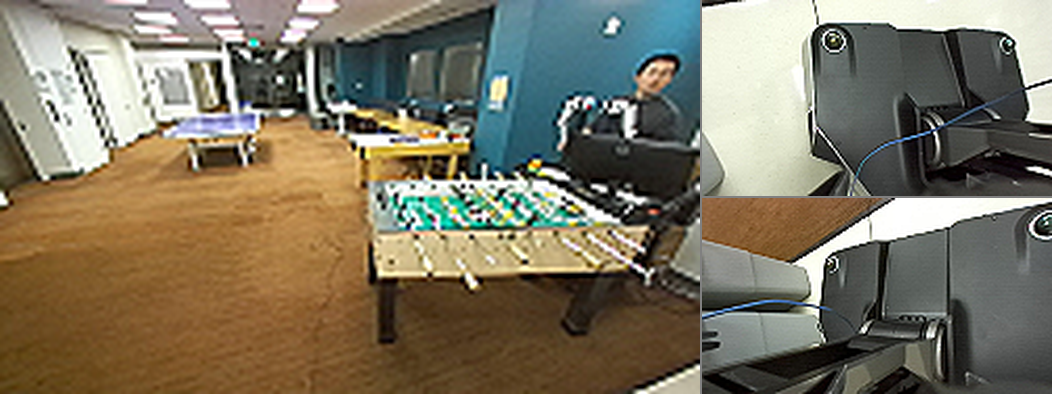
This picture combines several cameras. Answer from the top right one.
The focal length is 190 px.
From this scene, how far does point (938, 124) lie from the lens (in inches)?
15.27

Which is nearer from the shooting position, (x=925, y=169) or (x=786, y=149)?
(x=925, y=169)

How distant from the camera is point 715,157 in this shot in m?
0.617

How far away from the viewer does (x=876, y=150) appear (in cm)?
40.7

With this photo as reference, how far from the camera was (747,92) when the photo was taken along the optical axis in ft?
2.181

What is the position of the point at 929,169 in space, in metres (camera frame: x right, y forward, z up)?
(0.116, 0.412, -0.157)

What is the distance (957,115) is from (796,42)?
0.621 meters

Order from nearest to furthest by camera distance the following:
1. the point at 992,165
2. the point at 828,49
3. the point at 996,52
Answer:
the point at 992,165, the point at 828,49, the point at 996,52

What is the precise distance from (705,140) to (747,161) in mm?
140

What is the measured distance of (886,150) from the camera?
1.368 ft

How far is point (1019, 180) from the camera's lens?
28.0 cm

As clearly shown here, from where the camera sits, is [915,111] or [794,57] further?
[794,57]

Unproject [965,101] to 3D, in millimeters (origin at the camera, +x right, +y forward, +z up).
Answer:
(260, 555, -9)

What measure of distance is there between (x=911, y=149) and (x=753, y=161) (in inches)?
22.59

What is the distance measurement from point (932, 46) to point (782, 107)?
0.562 meters

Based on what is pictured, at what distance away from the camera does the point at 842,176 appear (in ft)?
0.364

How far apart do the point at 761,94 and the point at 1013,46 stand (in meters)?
0.866

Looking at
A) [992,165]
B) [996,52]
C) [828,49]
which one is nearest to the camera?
[992,165]

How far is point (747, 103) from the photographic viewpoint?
663 mm

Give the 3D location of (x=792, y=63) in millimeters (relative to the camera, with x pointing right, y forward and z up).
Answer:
(-317, 711, 130)

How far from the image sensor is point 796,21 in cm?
72.3

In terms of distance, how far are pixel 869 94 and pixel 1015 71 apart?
1.622 ft

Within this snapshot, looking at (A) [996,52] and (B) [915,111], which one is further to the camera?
(A) [996,52]
